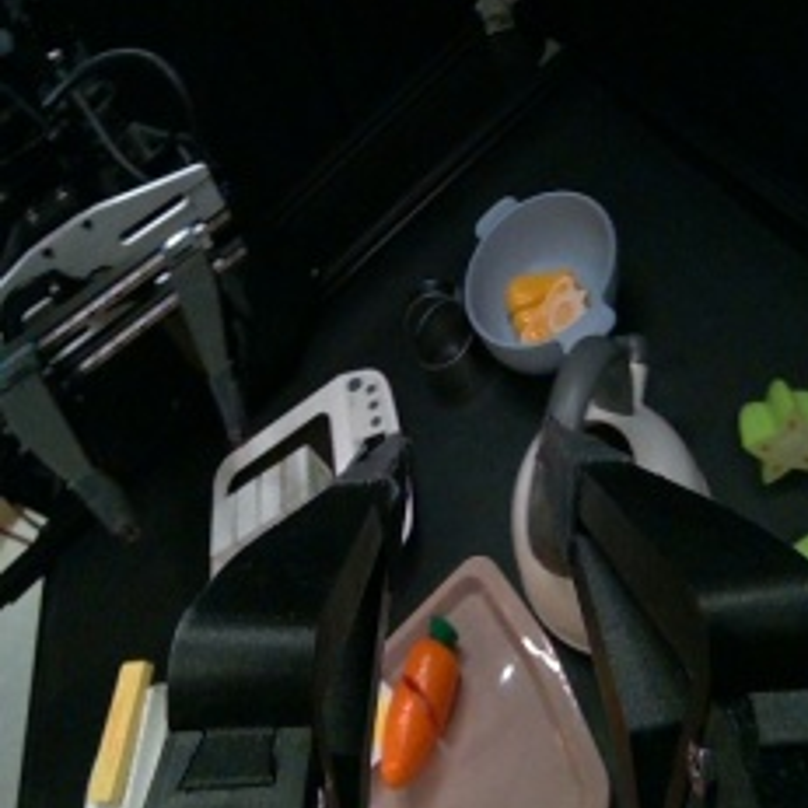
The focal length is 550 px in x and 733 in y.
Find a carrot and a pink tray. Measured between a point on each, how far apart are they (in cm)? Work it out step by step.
Carrot: pixel (421, 708), depth ≈ 32.6 cm
Pink tray: pixel (519, 753), depth ≈ 31.8 cm
Offset in the image plane ≈ 6.0 cm
Depth offset = 32.6 - 31.8 = 0.8 cm
Straight-line distance = √(offset in the image plane² + depth offset²) = √(6.0² + 0.8²) = 6.1 cm
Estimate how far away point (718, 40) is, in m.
0.39
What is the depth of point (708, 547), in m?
0.09
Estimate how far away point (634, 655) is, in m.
0.11
